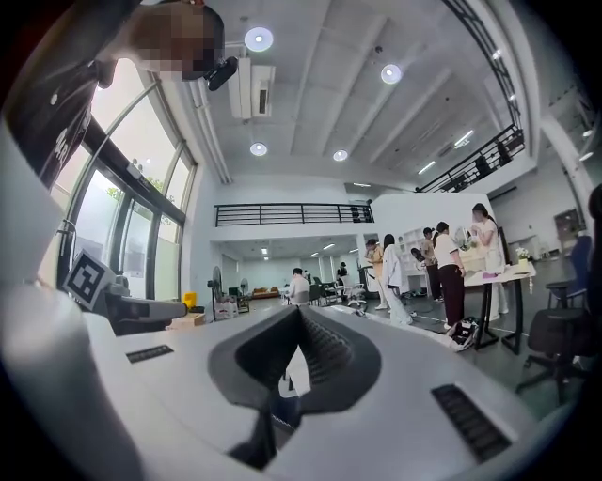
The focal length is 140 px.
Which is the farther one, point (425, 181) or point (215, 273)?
point (425, 181)

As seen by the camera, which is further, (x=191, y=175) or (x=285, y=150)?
(x=285, y=150)

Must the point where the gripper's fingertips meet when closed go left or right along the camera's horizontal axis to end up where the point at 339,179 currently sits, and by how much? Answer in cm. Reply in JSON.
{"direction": "right", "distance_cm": 177.1}

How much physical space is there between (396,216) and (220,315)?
6.647 m

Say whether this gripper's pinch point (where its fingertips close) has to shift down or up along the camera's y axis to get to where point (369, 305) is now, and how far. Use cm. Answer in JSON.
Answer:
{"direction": "down", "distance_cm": 186.3}

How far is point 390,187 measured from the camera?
271.33 inches

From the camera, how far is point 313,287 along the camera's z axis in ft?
12.097

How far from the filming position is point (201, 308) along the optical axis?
271.1cm

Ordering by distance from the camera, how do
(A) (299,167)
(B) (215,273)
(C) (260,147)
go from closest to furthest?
(B) (215,273)
(C) (260,147)
(A) (299,167)

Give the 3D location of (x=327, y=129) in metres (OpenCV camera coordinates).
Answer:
(1.049, -4.344, 4.774)

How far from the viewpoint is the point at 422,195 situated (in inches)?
135.42

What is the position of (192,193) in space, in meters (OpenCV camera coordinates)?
(-3.128, -1.265, 3.375)

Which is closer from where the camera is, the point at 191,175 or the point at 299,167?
the point at 191,175

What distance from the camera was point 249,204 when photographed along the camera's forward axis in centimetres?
505.4

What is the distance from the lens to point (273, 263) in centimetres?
805.9

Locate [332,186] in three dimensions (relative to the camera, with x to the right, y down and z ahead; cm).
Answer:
(140.3, -233.2, 610.1)

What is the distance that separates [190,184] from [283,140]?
3.885 metres

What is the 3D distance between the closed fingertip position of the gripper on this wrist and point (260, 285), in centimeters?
834.0

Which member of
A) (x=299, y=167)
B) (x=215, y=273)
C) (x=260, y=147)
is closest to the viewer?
(x=215, y=273)

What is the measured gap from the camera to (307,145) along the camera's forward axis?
18.252 ft

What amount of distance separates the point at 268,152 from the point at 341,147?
3.377 m

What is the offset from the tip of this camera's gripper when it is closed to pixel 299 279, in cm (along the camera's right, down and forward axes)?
(-3.5, 88.1, 299.1)

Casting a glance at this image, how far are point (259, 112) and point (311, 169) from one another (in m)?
3.656

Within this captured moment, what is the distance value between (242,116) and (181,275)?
4.523m

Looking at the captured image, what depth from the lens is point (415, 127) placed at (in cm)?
403.0

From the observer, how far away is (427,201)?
10.808ft

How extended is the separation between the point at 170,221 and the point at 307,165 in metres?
5.575
